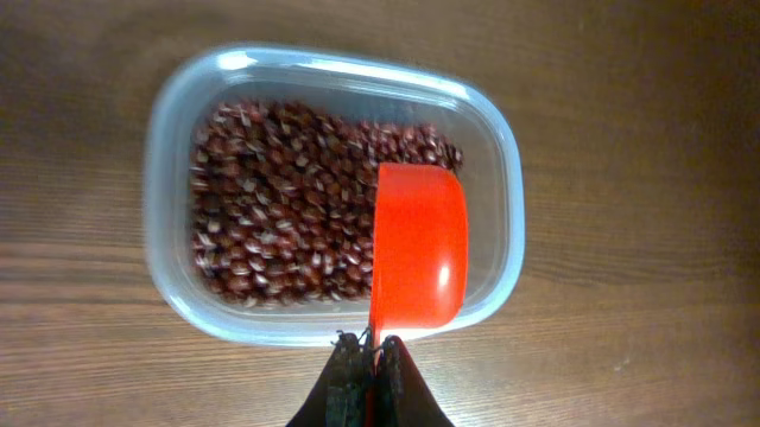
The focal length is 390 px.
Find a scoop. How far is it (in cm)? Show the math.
Position in the image: (420, 209)
Opposite edges: (416, 327), (425, 165)
Apparent span = √((425 - 416)² + (327 - 165)²) = 162 px
Actual span ≈ 4.4 cm
Depth = focal length · actual span / apparent span = 390 · 4.4 / 162 = 10.6 cm
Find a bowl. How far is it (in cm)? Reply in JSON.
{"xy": [362, 89], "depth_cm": 17.7}
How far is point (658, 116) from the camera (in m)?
0.346
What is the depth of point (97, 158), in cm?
19.4
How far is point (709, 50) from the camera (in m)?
0.386
